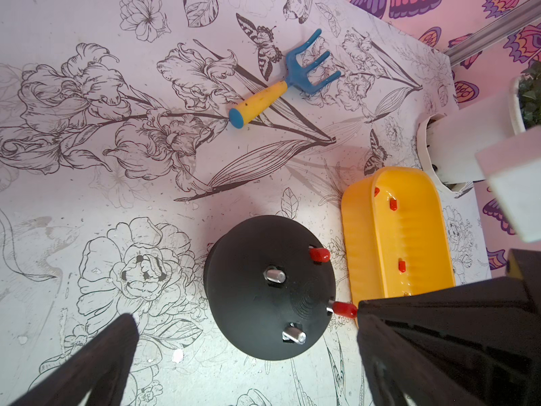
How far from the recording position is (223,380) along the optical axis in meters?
0.24

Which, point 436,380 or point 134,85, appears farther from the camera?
point 134,85

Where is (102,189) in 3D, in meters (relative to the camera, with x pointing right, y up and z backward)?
(-0.164, 0.013, -0.207)

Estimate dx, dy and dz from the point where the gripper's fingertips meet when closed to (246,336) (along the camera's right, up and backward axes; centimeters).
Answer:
(-0.9, -4.4, -7.4)

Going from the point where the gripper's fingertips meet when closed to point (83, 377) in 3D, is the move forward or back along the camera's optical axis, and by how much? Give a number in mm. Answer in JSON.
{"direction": "back", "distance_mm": 35}

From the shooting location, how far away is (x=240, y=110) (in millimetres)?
272

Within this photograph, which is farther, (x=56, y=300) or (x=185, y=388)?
(x=185, y=388)

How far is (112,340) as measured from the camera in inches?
2.91

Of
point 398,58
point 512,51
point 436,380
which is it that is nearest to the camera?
point 436,380

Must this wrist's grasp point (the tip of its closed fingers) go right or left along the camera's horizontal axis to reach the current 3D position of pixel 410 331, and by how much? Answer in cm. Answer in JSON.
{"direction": "right", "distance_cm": 8.6}

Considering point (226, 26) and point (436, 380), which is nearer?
point (436, 380)

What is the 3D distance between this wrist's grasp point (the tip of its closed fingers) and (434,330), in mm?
99

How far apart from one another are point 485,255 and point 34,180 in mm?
835

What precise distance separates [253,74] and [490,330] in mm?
329

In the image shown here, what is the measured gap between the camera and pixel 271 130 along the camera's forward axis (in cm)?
32.2

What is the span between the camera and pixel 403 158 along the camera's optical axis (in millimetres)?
482

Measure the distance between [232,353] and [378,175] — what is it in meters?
0.28

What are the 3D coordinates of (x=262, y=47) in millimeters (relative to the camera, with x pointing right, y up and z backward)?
(-14, 216, -335)

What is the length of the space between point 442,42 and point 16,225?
929 mm

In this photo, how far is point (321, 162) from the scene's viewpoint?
0.36 metres

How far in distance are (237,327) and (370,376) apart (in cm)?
10.1

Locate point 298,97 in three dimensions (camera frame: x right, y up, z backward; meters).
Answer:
(0.041, 0.155, -0.358)

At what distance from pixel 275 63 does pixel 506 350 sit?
0.36 metres

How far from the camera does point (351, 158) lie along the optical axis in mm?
402

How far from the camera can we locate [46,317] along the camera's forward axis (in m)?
0.17

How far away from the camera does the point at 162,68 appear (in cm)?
25.3

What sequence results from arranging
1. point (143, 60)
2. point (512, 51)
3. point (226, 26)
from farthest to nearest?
point (512, 51) → point (226, 26) → point (143, 60)
